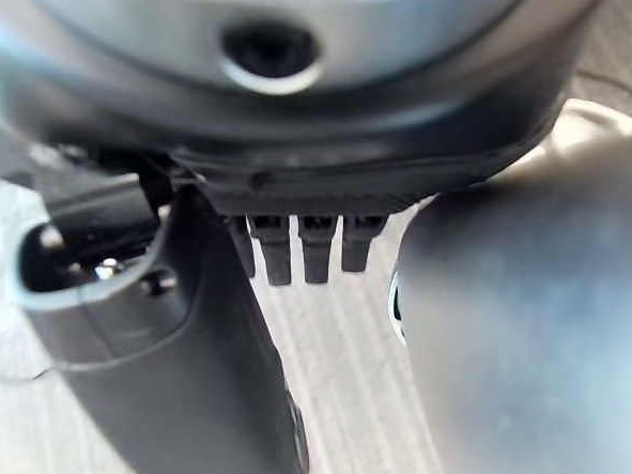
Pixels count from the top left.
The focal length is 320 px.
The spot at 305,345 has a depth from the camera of 21.9 inches.
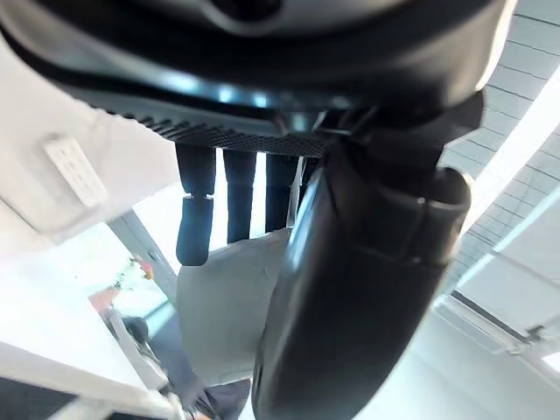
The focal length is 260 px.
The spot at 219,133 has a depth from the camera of 2.8 inches.
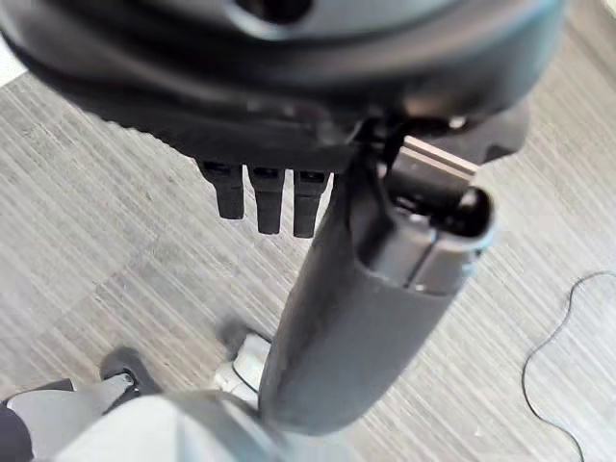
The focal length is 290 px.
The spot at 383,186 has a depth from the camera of 2.0 inches.
